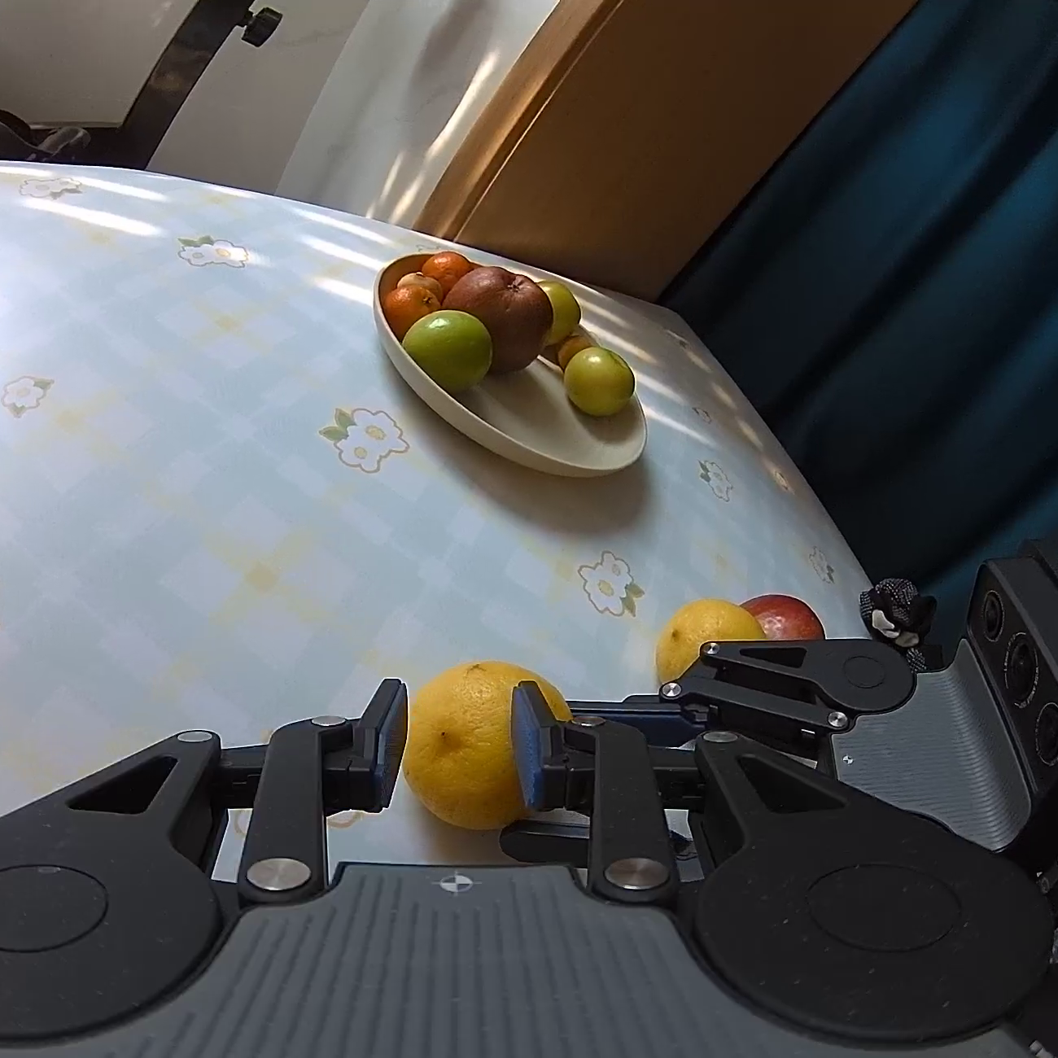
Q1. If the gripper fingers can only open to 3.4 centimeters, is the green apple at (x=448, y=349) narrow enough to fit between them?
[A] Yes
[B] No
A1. [B]

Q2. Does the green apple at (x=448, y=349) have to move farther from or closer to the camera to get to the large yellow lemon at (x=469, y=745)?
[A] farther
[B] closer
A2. [B]

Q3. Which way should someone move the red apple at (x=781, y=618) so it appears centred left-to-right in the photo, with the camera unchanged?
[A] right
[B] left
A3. [B]

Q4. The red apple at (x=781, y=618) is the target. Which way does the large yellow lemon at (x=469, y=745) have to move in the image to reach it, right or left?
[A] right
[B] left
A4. [A]

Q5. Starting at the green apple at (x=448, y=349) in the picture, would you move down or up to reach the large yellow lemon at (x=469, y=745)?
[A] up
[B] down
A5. [B]

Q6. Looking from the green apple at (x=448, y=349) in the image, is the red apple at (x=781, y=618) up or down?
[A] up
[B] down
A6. [B]

